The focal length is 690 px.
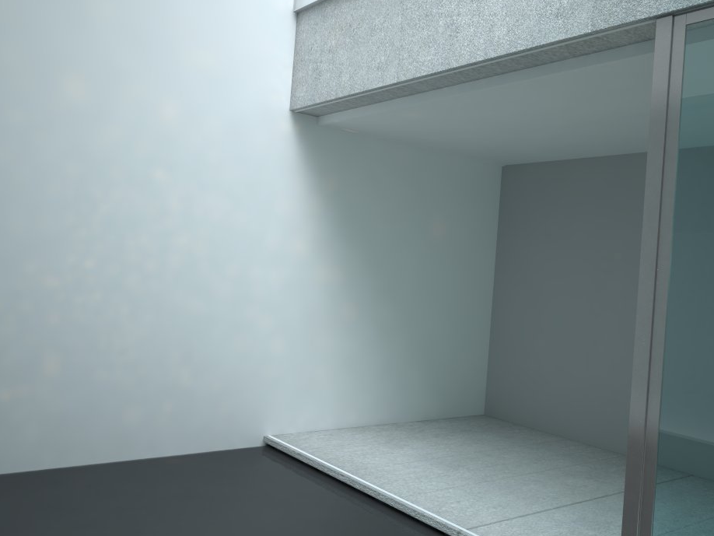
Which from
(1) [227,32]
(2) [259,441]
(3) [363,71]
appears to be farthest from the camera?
(2) [259,441]

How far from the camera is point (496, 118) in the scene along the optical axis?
12.9 feet

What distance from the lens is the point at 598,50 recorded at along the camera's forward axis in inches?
109

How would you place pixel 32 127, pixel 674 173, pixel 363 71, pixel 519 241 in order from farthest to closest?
pixel 519 241 > pixel 363 71 > pixel 32 127 > pixel 674 173

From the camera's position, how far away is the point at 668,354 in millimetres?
2307

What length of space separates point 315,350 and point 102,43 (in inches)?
87.6

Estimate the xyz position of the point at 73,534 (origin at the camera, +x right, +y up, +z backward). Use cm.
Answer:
(-114, -107, -279)

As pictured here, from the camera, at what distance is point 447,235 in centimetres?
520

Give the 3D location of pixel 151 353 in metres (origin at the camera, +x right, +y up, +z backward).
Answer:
(-1.15, -0.48, -3.86)

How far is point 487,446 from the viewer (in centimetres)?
449

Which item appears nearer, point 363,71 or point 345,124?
point 363,71

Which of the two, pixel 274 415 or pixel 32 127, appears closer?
pixel 32 127

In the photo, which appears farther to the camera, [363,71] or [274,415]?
[274,415]

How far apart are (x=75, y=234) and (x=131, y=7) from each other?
4.15 ft

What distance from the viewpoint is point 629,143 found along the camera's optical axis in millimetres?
4317

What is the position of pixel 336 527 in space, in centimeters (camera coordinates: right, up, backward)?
(-9, -115, -308)

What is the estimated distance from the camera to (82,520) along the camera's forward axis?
2928 millimetres

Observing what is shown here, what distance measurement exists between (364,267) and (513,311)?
1362 mm

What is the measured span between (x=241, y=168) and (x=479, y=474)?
7.35 feet

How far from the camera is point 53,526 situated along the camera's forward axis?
2.85m

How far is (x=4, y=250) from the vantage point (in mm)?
3391

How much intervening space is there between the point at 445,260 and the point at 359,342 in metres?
0.98

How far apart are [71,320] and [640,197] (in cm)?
358
